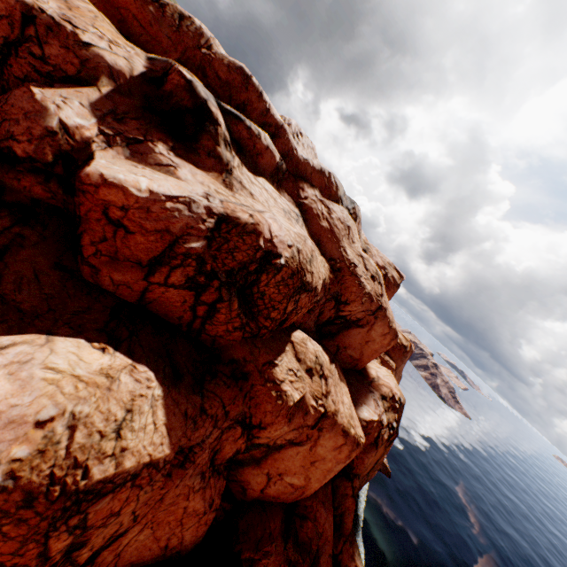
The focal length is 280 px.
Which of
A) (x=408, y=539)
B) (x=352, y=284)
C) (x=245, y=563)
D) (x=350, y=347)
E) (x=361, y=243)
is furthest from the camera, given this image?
(x=408, y=539)

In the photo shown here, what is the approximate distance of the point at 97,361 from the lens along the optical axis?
482 inches

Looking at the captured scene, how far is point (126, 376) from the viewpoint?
12.4m

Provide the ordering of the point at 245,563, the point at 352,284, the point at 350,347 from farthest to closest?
the point at 350,347
the point at 352,284
the point at 245,563

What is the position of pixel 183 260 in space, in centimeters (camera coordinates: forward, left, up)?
(1625, 571, 129)

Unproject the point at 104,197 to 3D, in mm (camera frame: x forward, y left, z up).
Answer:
(14156, 8958, 4313)

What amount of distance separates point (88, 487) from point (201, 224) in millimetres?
12920

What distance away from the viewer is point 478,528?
5844 centimetres

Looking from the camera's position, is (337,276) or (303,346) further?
(337,276)

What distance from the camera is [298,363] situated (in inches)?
906

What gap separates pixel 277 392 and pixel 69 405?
1250 cm

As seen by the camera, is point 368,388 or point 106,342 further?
point 368,388

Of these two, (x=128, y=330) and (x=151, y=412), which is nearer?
(x=151, y=412)

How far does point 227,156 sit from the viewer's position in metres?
22.1

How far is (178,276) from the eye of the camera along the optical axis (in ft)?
53.7

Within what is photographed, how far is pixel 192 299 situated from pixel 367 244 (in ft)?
95.7

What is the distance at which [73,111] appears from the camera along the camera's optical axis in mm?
15836

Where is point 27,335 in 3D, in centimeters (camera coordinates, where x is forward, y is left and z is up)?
(1143, 1034, -209)

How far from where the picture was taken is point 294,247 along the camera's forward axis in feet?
68.3

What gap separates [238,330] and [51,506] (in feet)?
38.7

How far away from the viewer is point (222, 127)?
896 inches

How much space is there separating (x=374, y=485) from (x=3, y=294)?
54.2 metres

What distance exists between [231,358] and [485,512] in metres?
84.8
